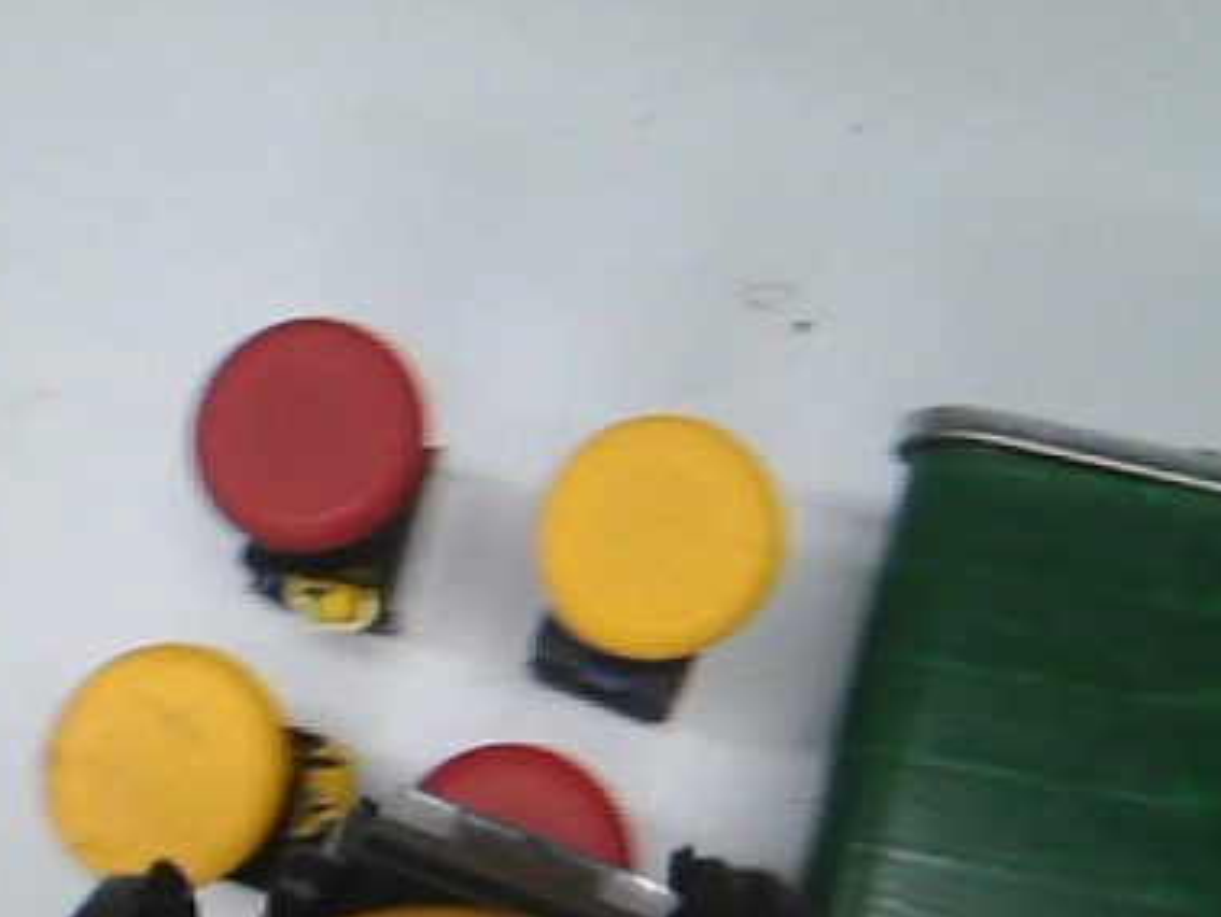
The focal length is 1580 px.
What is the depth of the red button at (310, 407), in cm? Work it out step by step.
Real span ≈ 3.7 cm
Opposite edges: (310, 321), (310, 550)
Span in the image = 550 − 321 = 229 px
Distance = focal length × real span / span in the image = 1580 × 3.7 / 229 = 25.5 cm
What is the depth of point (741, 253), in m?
0.33
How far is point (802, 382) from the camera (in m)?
0.32
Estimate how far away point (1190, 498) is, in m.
0.24
